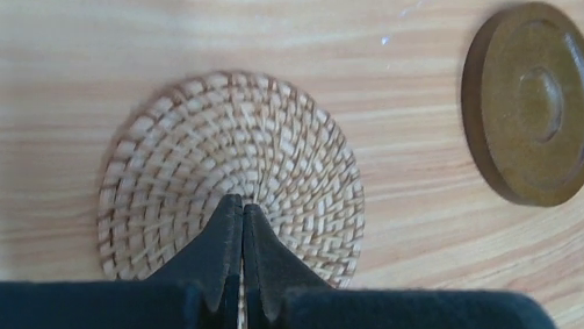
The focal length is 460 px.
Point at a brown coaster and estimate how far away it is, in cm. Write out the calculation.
Location: (530, 84)
Opposite edges: (531, 4), (531, 204)
Size in pixels = 204 - 4 = 200 px
Real size ≈ 10.6 cm
Distance from the camera = focal length · real size / size in pixels = 460 · 10.6 / 200 = 24.4 cm
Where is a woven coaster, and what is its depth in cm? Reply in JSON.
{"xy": [238, 131], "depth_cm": 16.3}
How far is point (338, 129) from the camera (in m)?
0.184
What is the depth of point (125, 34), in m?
0.151
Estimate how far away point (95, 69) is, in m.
0.146
